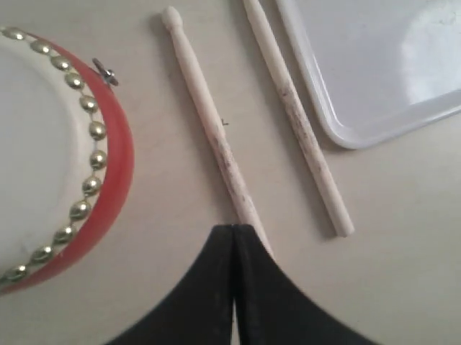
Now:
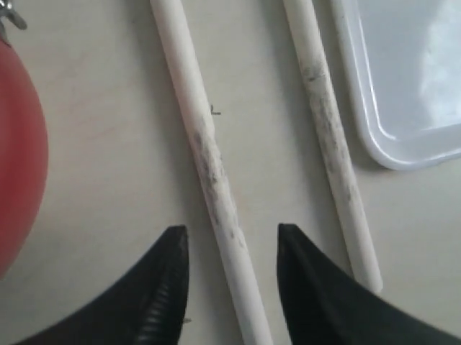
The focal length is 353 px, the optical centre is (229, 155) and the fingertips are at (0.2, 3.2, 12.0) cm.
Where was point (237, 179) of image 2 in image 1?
[245, 165]
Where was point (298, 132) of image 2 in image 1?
[280, 130]
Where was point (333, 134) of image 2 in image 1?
[303, 128]
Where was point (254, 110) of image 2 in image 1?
[250, 118]
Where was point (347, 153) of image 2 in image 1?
[315, 140]
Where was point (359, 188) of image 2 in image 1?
[326, 162]
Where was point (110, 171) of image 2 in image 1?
[164, 166]
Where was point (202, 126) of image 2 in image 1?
[217, 132]
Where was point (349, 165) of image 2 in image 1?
[317, 148]
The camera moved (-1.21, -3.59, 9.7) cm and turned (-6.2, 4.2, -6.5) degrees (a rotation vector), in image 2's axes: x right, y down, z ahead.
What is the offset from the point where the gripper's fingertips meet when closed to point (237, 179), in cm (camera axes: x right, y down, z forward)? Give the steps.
Match in image 1: (245, 165)
Lens distortion: small
Corrected for the turn = (245, 165) rotated by (6.2, -4.2, 6.5) degrees = (220, 127)
Shift in y = 127 − 179 = -52 px
Pixels from centre = 127 − 155 = -28 px
Depth = (focal length × move down − pixels from centre × move ahead) ÷ shift = (353 × (-3.59) − (-28) × 9.7) ÷ (-52) = (-1267.27 − (-271.6)) ÷ (-52) = -995.67 ÷ (-52) = 19.1 cm
Right of the camera = (x − centre x) × depth ÷ focal length = (237 − 229) × 19.1 ÷ 353 = 0.4 cm
Down from the camera = (y − centre y) × depth ÷ focal length = (179 − 155) × 19.1 ÷ 353 = 1.3 cm
From the fingertips = (right, down, depth) − fingertips = (0.4, 1.3, 19.1) − (0.2, 3.2, 12.0) = (0.2, -1.9, 7.1) cm
Between the fingers? no
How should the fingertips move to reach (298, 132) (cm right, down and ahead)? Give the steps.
Match in image 1: (280, 130)
Lens distortion: small
Corrected for the turn = (280, 130) rotated by (6.2, -4.2, 6.5) degrees = (259, 96)
Shift in x = 259 − 298 = -39 px
Pixels from centre = 259 − 229 = 30 px
Depth = (focal length × move right − pixels from centre × move ahead) ÷ shift = (353 × (-1.21) − 30 × 9.7) ÷ (-39) = (-427.13 − 291) ÷ (-39) = -718.13 ÷ (-39) = 18.4 cm
Right of the camera = (x − centre x) × depth ÷ focal length = (298 − 229) × 18.4 ÷ 353 = 3.6 cm
Down from the camera = (y − centre y) × depth ÷ focal length = (132 − 155) × 18.4 ÷ 353 = -1.2 cm
From the fingertips = (right, down, depth) − fingertips = (3.6, -1.2, 18.4) − (0.2, 3.2, 12.0) = (3.4, -4.4, 6.4) cm
Between the fingers? no
